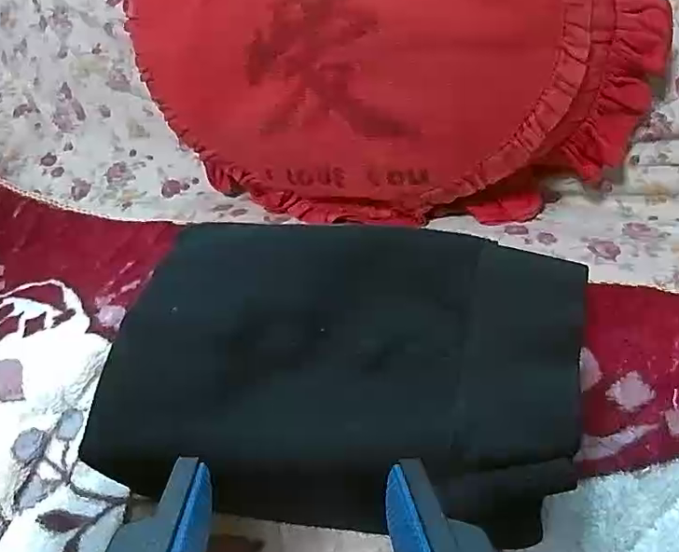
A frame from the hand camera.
Between point x=43, y=227 and point x=644, y=323, the object deeper in the scene is point x=43, y=227.
Between point x=662, y=301 and point x=257, y=383, the object deeper in the scene is point x=662, y=301.
Between point x=92, y=499 and point x=239, y=194, the object deeper in the scene is point x=239, y=194.
